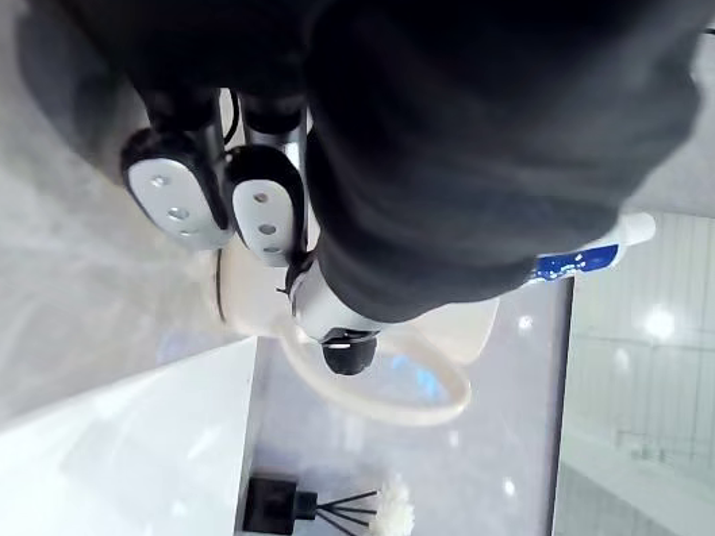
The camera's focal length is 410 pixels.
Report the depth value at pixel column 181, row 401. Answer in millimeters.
roughly 252 millimeters
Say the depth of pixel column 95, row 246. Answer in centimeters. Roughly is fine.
roughly 11 centimeters
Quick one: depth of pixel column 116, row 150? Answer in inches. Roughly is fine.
roughly 4 inches
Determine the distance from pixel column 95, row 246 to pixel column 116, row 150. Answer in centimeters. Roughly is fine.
roughly 3 centimeters
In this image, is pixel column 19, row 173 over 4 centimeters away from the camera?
yes
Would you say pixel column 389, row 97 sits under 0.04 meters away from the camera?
no
